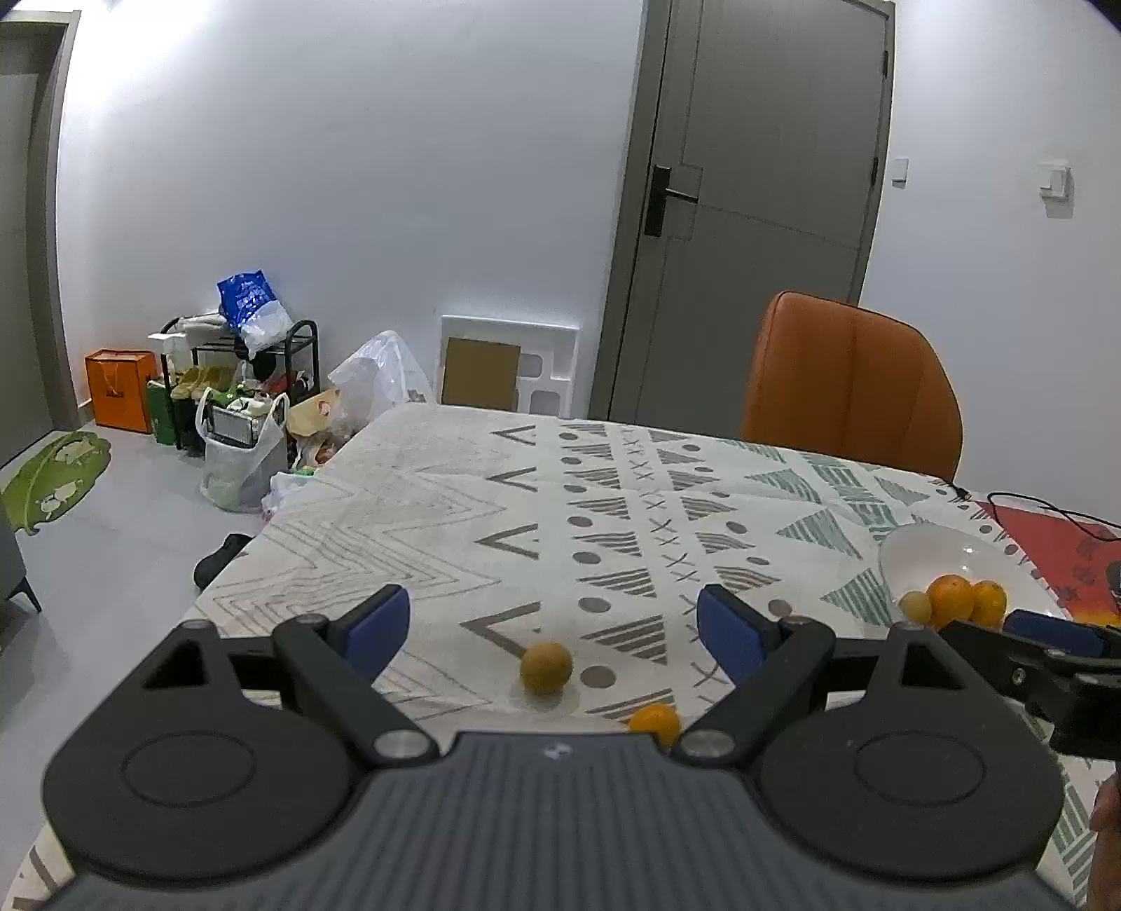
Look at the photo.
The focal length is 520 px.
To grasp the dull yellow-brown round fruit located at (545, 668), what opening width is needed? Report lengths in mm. 25 millimeters or so.
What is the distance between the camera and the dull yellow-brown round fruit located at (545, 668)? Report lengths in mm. The camera is 239 millimeters from the dull yellow-brown round fruit located at (545, 668).
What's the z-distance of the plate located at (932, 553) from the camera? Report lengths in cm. It's 34.3 centimeters away.
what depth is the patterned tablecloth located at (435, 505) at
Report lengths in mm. Estimated at 374 millimeters.
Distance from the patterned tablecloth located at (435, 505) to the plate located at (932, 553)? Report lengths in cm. Around 40.1 centimeters, point to point.
